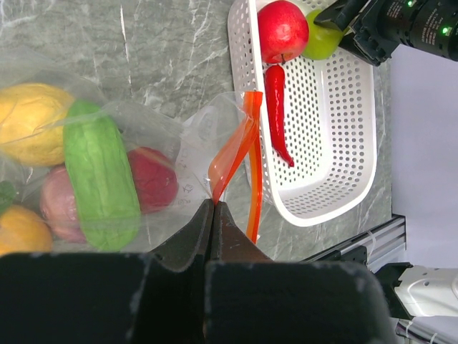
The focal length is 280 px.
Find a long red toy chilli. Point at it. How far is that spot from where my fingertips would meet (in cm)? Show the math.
Where the fingertips would meet: at (216, 207), depth ≈ 14.9 cm
Long red toy chilli: at (278, 108), depth ≈ 41.3 cm
Ahead = object depth - fingertip depth = 41.3 - 14.9 = 26.4 cm
Right of the fingertips ≈ 8.1 cm
Down from the fingertips ≈ -11.4 cm
Distance = √(ahead² + right² + down²) = √(26.4² + 8.1² + (-11.4)²) = 29.9 cm
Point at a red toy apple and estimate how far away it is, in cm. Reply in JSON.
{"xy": [283, 31], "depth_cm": 35.9}
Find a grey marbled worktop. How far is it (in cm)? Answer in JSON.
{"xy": [143, 43], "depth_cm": 33.0}
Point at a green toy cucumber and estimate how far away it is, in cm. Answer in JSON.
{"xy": [101, 175], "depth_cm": 22.0}
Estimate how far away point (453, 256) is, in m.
0.64
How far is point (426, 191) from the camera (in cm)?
66.3
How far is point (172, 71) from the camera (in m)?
0.35
